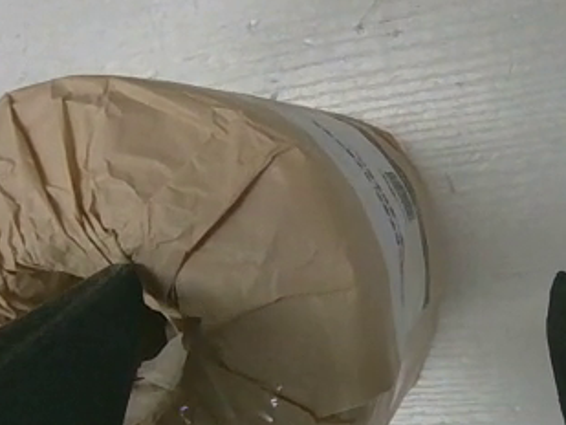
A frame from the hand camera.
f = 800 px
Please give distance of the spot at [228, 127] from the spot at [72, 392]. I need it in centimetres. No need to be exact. 5 cm
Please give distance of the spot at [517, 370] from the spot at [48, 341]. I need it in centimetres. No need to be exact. 17 cm
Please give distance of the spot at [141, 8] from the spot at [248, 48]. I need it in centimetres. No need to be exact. 4 cm
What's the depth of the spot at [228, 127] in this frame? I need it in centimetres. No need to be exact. 15 cm
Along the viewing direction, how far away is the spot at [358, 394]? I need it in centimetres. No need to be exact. 14 cm
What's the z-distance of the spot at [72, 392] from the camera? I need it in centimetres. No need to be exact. 12 cm
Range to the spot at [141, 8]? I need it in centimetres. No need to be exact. 28 cm
